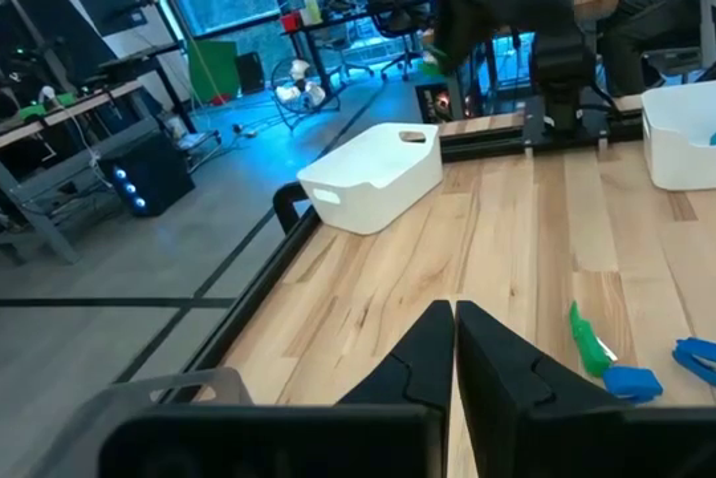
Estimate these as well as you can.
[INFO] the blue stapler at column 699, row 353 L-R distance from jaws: 7.7 in right
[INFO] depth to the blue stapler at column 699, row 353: 12.1 in
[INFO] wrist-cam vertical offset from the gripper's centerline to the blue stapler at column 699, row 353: 4.9 in down
